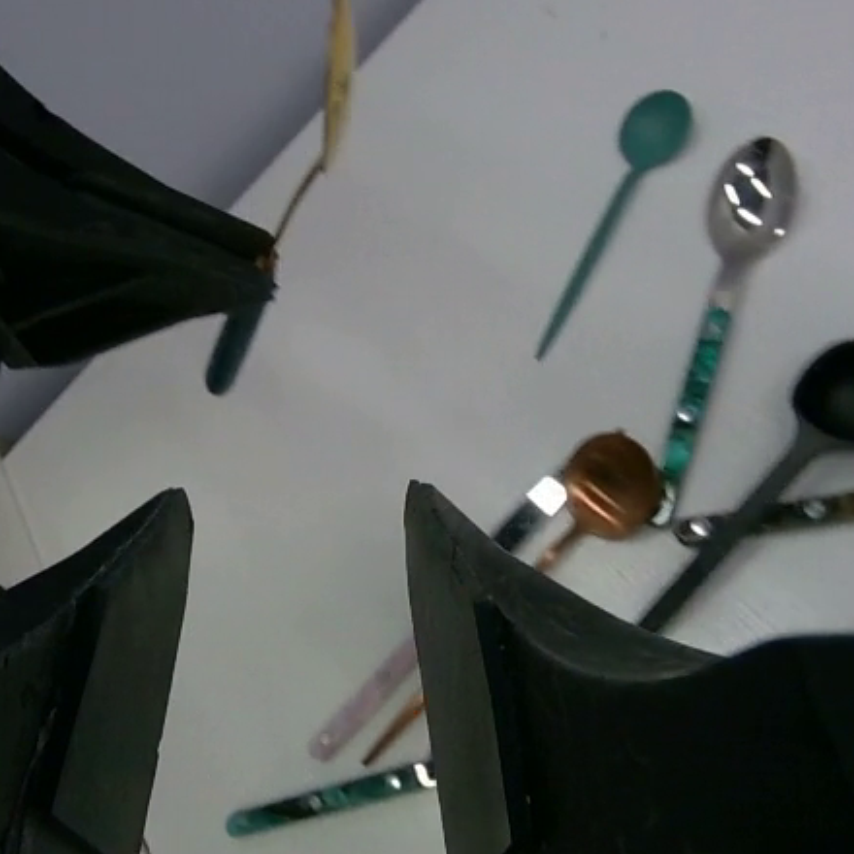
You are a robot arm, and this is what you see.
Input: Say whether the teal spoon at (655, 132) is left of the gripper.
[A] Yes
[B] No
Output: [B]
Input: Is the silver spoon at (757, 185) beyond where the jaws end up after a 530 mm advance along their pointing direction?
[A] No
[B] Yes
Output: [A]
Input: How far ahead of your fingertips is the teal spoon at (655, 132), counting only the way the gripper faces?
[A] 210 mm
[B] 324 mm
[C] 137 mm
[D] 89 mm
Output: [B]
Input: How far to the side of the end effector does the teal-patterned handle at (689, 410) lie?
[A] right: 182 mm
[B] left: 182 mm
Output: [A]
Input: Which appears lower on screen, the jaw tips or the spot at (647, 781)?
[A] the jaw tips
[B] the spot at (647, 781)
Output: [B]
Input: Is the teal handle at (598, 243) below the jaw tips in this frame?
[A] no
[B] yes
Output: [A]
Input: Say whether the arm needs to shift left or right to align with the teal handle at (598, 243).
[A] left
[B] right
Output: [B]
